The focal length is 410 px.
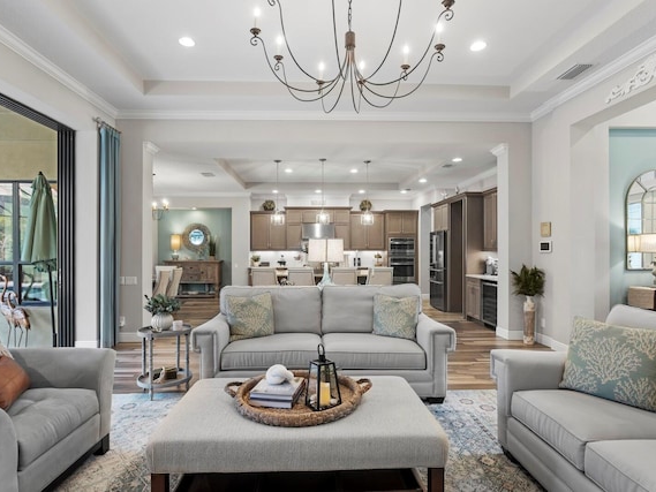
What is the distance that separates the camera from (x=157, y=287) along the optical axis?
23.4 feet

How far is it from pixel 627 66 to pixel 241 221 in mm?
8490

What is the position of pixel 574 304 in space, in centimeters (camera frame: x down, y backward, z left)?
(68, -482, -285)

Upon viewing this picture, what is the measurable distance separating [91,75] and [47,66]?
0.41m

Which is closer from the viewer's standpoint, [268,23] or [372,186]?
[268,23]

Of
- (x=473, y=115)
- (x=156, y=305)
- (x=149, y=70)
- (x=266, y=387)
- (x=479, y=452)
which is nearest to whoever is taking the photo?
(x=266, y=387)

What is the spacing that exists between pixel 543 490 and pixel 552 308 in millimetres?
3469

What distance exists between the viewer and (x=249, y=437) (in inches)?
69.6

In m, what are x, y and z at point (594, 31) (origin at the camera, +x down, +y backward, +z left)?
(-1.84, -3.59, -2.29)

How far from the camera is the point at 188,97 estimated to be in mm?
4882

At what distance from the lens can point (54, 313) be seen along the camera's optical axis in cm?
492

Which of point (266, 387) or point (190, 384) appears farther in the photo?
point (190, 384)

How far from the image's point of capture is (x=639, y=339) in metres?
2.13

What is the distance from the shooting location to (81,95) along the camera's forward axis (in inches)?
177

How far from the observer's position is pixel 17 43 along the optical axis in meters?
3.43

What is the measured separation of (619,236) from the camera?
4943 millimetres

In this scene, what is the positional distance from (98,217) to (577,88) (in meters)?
5.71

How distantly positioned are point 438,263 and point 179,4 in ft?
22.7

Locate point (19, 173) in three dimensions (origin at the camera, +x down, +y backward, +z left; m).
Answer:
(-0.91, -5.02, 3.86)

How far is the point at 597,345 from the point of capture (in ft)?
7.40

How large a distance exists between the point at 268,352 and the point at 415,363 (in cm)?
116

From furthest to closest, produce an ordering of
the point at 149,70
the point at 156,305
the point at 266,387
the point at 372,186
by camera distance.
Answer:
the point at 372,186 > the point at 149,70 > the point at 156,305 > the point at 266,387

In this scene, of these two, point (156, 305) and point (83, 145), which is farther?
point (83, 145)
